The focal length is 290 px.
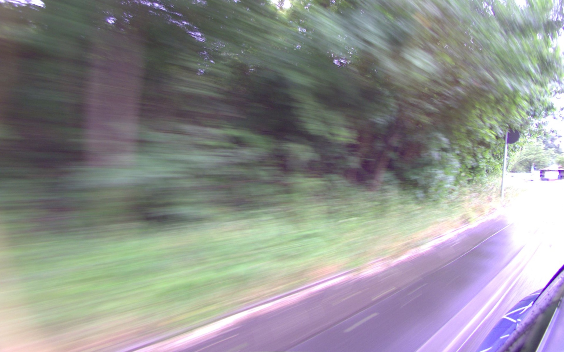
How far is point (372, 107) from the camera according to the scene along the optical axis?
5.70 m

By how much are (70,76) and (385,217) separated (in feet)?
18.8

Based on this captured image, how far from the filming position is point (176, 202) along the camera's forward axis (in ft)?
13.1

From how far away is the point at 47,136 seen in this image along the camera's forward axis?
14.2 ft

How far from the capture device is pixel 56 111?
14.5 feet

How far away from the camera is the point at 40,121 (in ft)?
18.3

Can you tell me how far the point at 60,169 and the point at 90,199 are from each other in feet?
7.55

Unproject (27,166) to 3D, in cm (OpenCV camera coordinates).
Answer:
(-375, -9, 437)

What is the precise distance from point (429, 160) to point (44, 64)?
29.7 ft

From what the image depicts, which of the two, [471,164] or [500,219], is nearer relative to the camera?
[500,219]

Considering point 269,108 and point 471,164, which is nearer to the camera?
point 269,108

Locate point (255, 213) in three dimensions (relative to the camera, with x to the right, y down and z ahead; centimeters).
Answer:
(-44, 74, 554)

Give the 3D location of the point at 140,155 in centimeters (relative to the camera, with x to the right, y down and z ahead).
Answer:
(-173, -21, 365)

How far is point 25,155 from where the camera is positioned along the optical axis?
14.6 feet

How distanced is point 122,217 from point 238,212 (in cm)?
200

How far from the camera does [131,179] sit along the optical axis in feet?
10.0

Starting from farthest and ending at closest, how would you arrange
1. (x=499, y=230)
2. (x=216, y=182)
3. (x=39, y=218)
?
(x=499, y=230) > (x=216, y=182) > (x=39, y=218)

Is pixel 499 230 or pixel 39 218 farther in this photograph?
pixel 499 230

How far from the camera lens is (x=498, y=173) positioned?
77.3ft

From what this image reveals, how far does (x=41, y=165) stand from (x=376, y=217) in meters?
6.19

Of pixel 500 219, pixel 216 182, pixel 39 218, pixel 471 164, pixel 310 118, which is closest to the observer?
pixel 39 218

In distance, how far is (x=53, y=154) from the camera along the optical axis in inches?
190

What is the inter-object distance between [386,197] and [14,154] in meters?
7.18
